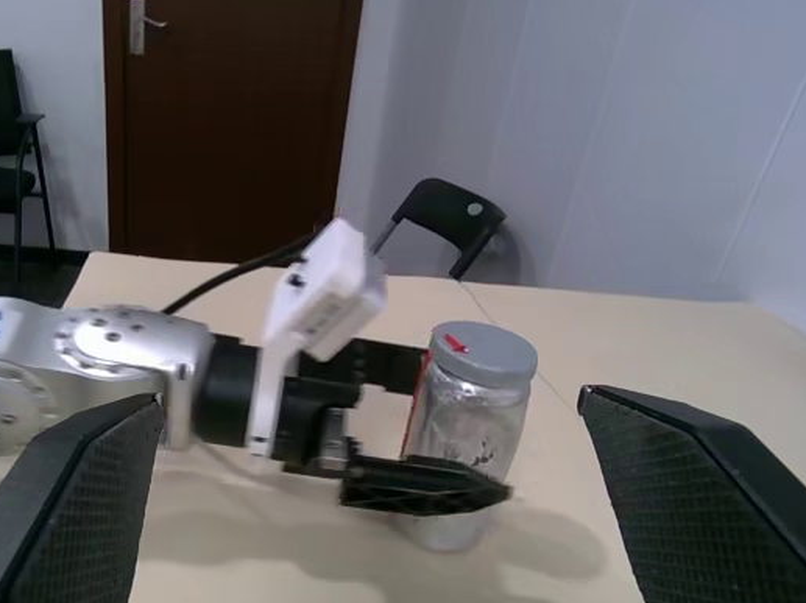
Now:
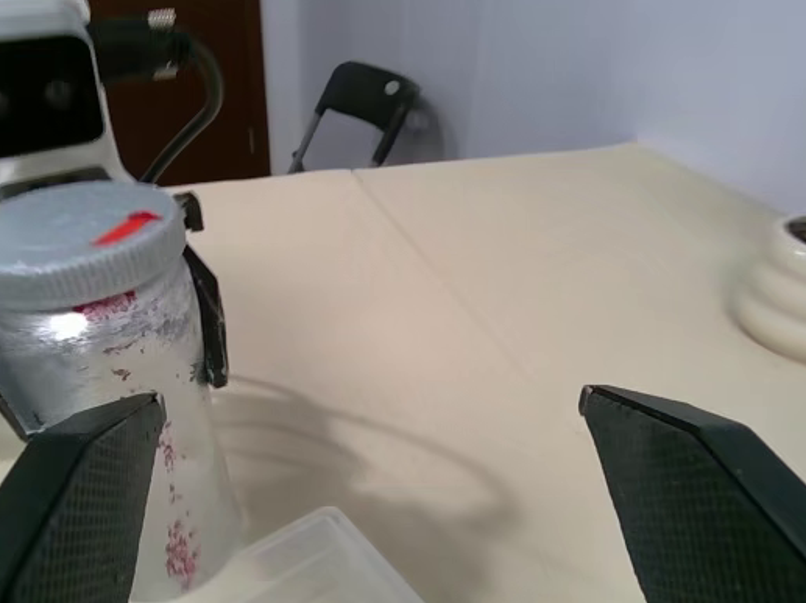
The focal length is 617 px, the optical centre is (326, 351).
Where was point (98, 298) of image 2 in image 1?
moved
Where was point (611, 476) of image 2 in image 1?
on the gripper
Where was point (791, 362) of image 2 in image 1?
out of view
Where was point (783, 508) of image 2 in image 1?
on the gripper
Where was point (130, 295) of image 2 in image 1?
moved
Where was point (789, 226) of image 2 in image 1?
out of view
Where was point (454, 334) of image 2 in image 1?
[590, 486]
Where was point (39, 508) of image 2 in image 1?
on the gripper
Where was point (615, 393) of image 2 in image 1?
on the gripper
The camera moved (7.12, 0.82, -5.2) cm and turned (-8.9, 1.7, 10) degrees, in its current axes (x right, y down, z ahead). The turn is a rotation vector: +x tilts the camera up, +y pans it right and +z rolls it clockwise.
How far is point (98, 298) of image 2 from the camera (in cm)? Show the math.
Same point in image 1: it moved, so can't triangulate
Depth by eye ≈ 12.9 cm
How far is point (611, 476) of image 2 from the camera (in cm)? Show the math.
Same point in image 1: it moves with the camera, so can't triangulate
Depth by eye ≈ 9.5 cm
